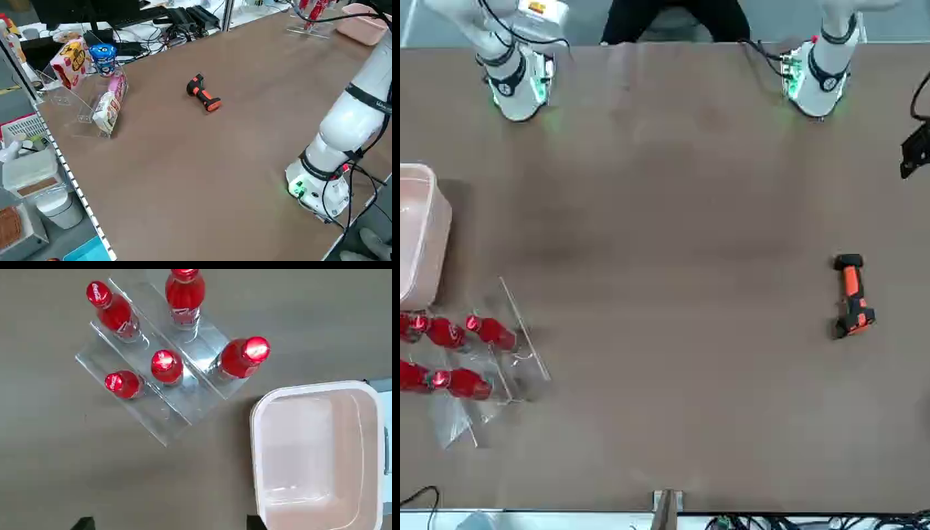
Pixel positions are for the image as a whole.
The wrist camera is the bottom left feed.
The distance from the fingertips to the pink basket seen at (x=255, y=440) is 344 millimetres.
